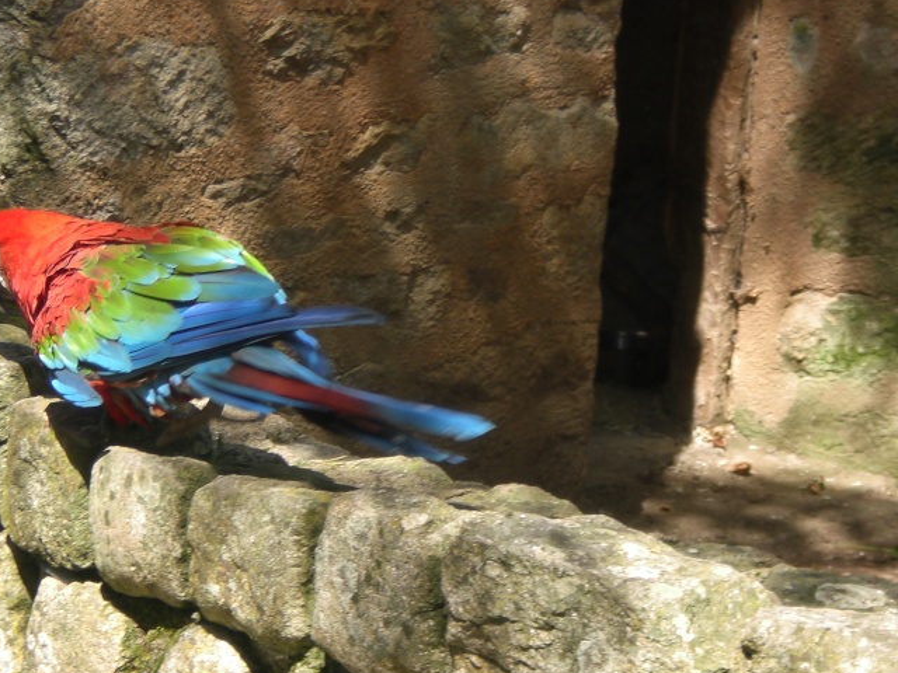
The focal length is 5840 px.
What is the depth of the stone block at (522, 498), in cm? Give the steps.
Edge pixels: (446, 498), (581, 512)
Actual span ≈ 15.6 cm
Apparent span = √((581 - 446)² + (512 - 498)²) = 136 px
Distance = focal length · actual span / apparent span = 5840 · 15.6 / 136 = 669.9 cm
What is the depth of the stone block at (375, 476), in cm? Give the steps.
Edge pixels: (301, 467), (450, 476)
Actual span ≈ 17.7 cm
Apparent span = √((450 - 301)² + (476 - 467)²) = 149 px
Distance = focal length · actual span / apparent span = 5840 · 17.7 / 149 = 693.7 cm
